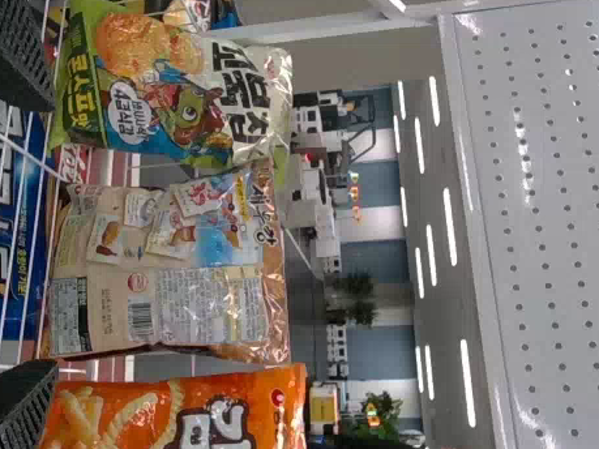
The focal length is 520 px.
Does the camera see the surface at (409, 43) from a shorter distance than the surface at (259, 309)?
a. Yes b. No
b
At what distance from the camera does the brown-topped bag seen at (163, 270) appear?
a. 91.7 cm b. 141.8 cm c. 59.2 cm d. 38.3 cm
d
Does the surface at (140, 445) or the surface at (333, 45) sit farther from the camera?
a. the surface at (140, 445) b. the surface at (333, 45)
b
Is the camera closer to the surface at (534, 428) than to the surface at (560, 50)?
a. No b. Yes
b
distance from camera to the surface at (183, 398)?
a. 60.8 cm b. 38.1 cm c. 23.8 cm
b
